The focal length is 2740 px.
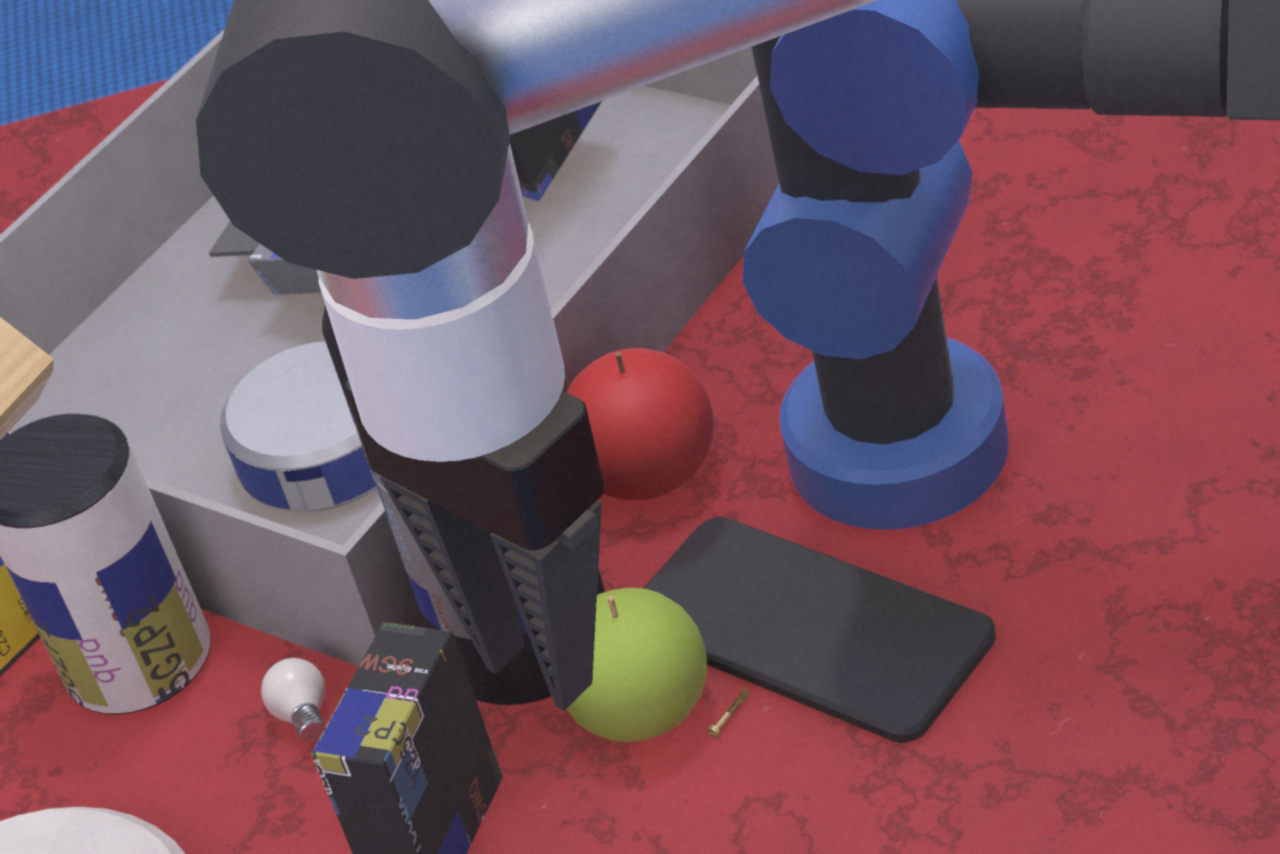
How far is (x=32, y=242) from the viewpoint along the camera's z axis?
133.5 centimetres

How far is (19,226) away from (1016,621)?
0.531 meters

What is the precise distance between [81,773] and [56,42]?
2.324 metres

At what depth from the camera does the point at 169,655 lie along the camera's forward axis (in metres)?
1.157

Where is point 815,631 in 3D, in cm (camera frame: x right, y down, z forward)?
(7.2, 8.4, 112.0)

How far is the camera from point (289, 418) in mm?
1237

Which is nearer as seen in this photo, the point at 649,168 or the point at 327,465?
the point at 327,465

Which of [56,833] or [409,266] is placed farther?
[56,833]

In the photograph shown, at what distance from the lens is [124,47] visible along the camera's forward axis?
3.303 m

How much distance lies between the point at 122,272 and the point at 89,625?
0.312 m

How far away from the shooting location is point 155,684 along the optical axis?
1.160m

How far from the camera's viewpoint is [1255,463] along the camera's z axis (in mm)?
1154

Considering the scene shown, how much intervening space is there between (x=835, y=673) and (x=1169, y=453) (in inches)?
7.25

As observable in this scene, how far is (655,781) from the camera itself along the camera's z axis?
108.8 cm

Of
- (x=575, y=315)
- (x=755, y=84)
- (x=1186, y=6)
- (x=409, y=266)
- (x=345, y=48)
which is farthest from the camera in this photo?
(x=755, y=84)

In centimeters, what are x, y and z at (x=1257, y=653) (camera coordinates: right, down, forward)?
(24.3, 8.9, 107.7)

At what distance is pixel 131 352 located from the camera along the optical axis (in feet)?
4.438
